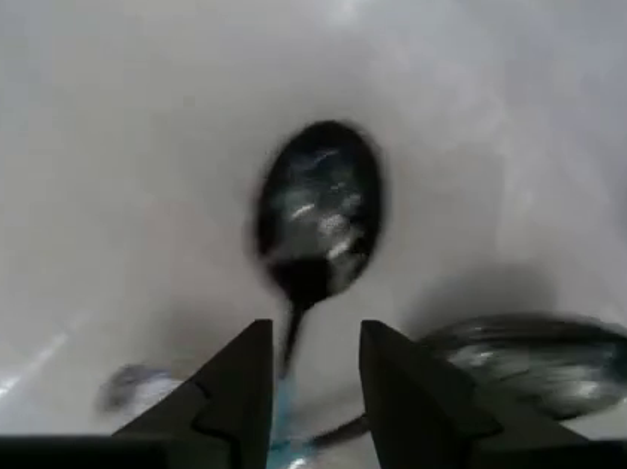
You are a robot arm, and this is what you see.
Tell me whether the jaws would still fall short of the dark-bowled teal-handled spoon at pixel (314,212) once pushed 5 cm along their axis.
Options: Yes | No
Answer: No
Up or down, in the image from the gripper's camera, to point the fingers at the dark-bowled teal-handled spoon at pixel (314,212)?
Options: down | up
Answer: up
